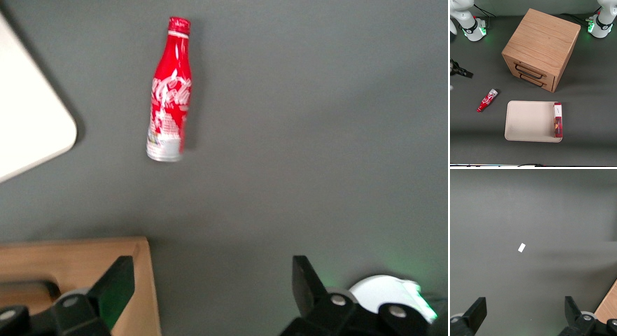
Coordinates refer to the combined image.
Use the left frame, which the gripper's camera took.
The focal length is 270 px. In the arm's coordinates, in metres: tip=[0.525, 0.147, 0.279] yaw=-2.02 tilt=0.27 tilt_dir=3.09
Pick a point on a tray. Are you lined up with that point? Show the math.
Tray: pixel (31, 125)
Going straight down, the gripper lands at: (201, 136)
Gap right in the image ≈ -0.241 m
Gap up in the image ≈ 0.032 m
Image right, in the arm's axes = (cos(yaw), sin(yaw)) = (cos(-2.02), sin(-2.02)) = (-0.434, -0.901)
Image up, in the arm's axes = (-sin(yaw), cos(yaw)) = (0.901, -0.434)
Move = gap right * image right + gap up * image up = -0.241 * (-0.434, -0.901) + 0.032 * (0.901, -0.434) = (0.133, 0.203) m
New position = tip + move = (0.525, 0.147) + (0.133, 0.203) = (0.658, 0.350) m
Distance to move = sqrt(0.133^2 + 0.203^2) = 0.243 m
Lined up (within 0.02 m)? 0.243 >= 0.02, so no
